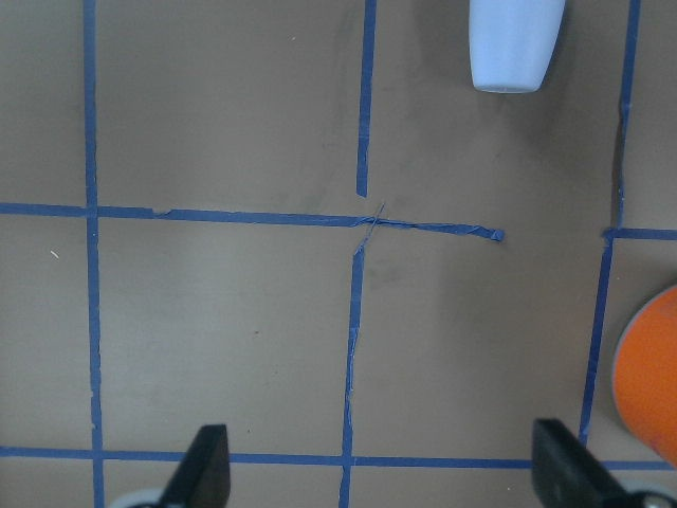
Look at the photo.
Question: Which way is the pale blue-white cup at pixel x=513, y=32 from the fingertips, left or right, and how far? Measure in inches. Round it. Use signs: + is left.
Answer: -5

Question: By how much should the gripper move forward to bring its tips level with the pale blue-white cup at pixel x=513, y=32? Measure in inches. Round it.
Answer: 9

